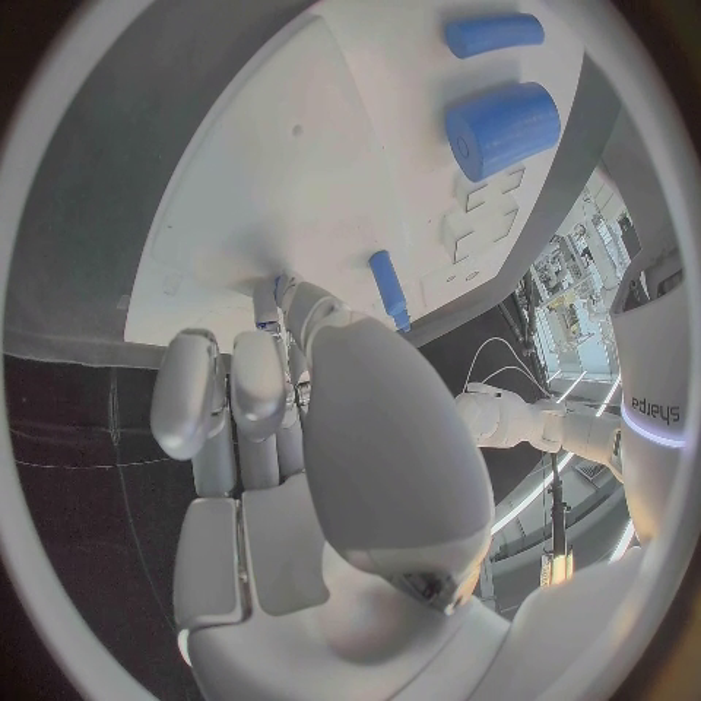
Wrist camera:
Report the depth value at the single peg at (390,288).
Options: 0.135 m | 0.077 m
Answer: 0.135 m
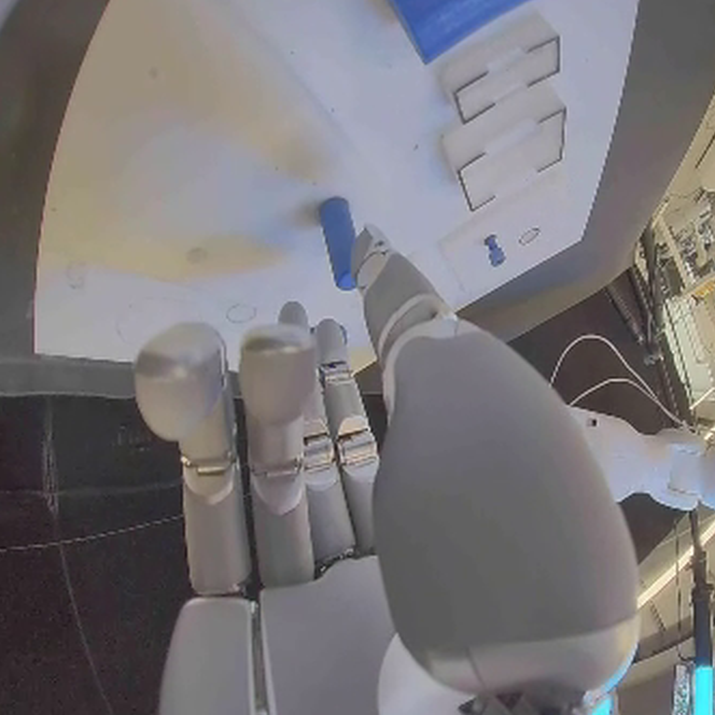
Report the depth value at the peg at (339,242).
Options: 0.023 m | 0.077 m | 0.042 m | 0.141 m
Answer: 0.141 m
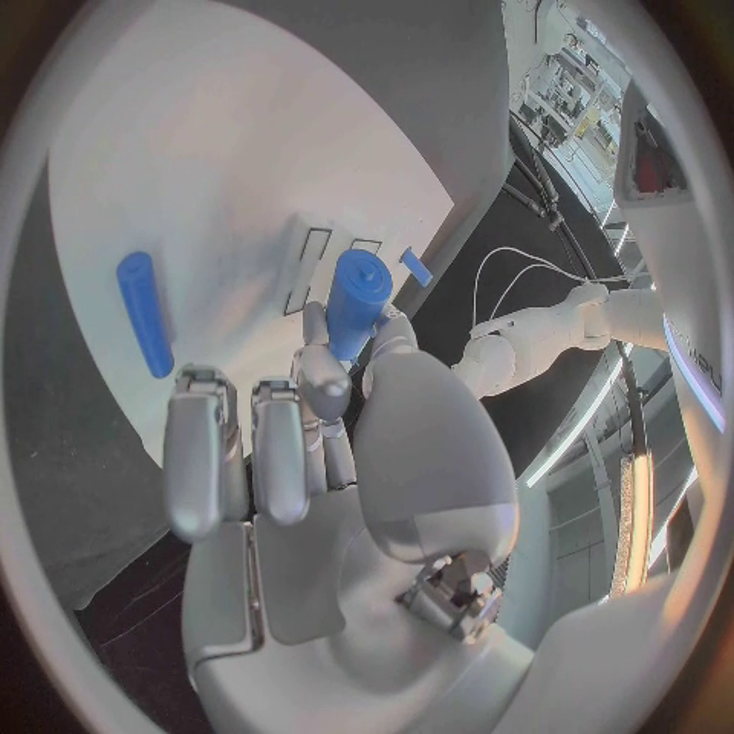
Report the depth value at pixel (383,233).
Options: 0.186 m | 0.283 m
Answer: 0.186 m
